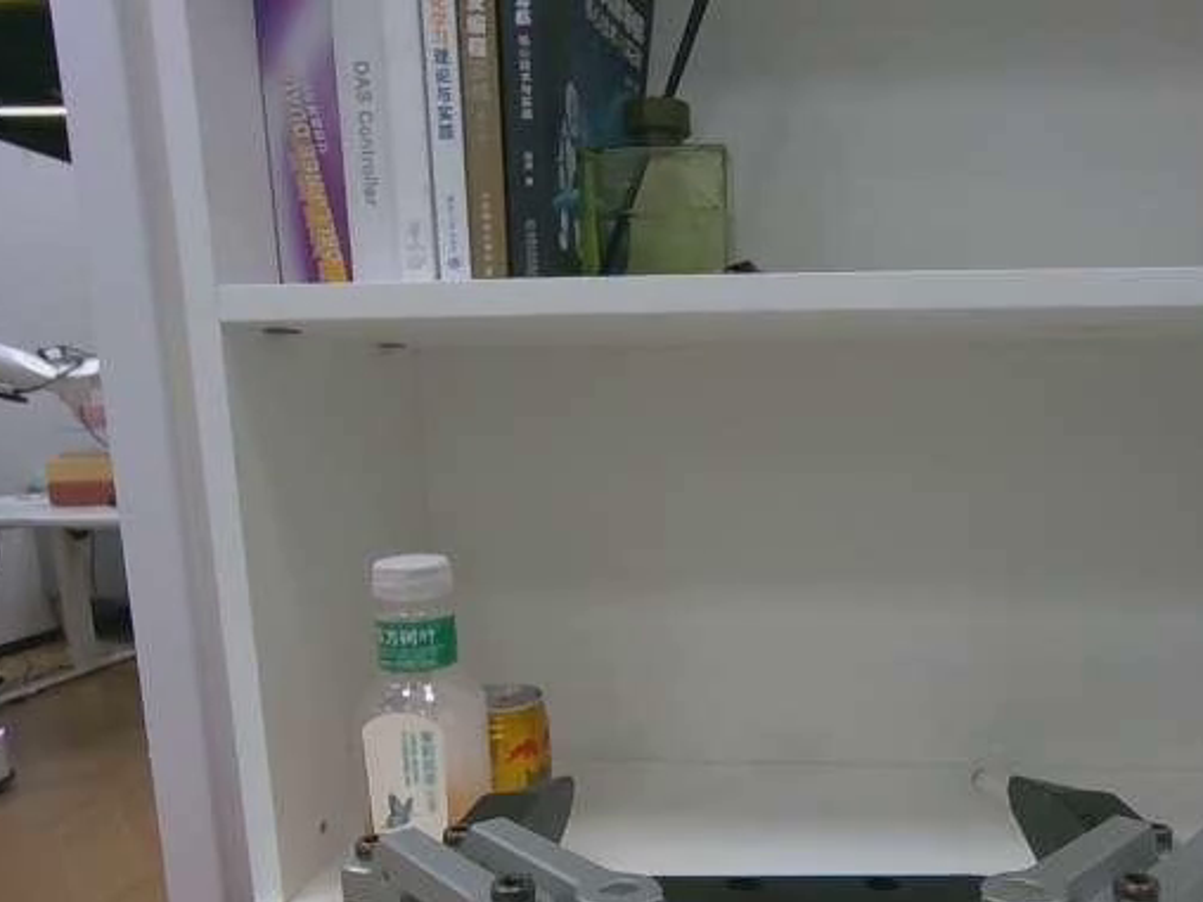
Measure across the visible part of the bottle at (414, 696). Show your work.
Real span ≈ 5.7 cm
Endpoints: (369, 700), (480, 691)
Apparent span = √((480 − 369)² + (700 − 691)²) = 111 px
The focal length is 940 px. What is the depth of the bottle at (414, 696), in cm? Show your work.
Depth = focal length × real span / apparent span = 940 × 5.7 / 111 = 48.3 cm
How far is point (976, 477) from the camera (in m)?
0.694
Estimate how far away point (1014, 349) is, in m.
0.675
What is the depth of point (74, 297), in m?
3.669
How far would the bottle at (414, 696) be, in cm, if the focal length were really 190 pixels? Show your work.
Depth = focal length × real span / apparent span = 190 × 5.7 / 111 = 9.8 cm
